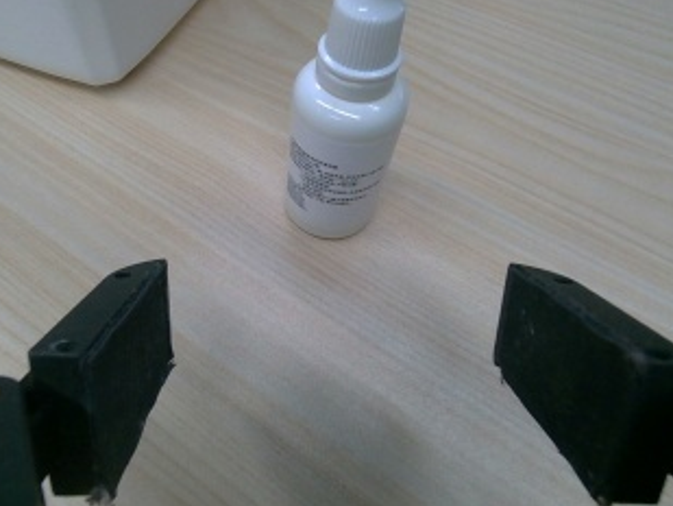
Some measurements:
Given point (573, 46) and point (175, 382), return the one closer to the camera. Tell me briefly. -> Between point (573, 46) and point (175, 382), the one that comes first in depth is point (175, 382).
Tell me the distance from the viewpoint to point (641, 99). Tell me briefly. -> From the lens, point (641, 99) is about 0.228 meters away.
Relative to point (55, 369), how far back does point (414, 169) sit? Tell me briefly. -> Depth-wise, point (414, 169) exceeds point (55, 369) by 0.127 meters.
What's the distance to point (491, 184) from the camera position? Tell me briefly. -> The camera is separated from point (491, 184) by 0.187 meters.
Estimate, in the real 3D scene, the distance from point (573, 46) to point (641, 99). Tell me briefly. -> Between point (573, 46) and point (641, 99), the distance is 0.041 meters.
Judging from the image, how far is point (491, 184) from point (114, 256)? Tell me briefly. -> The segment joining point (491, 184) and point (114, 256) has a length of 0.139 meters.
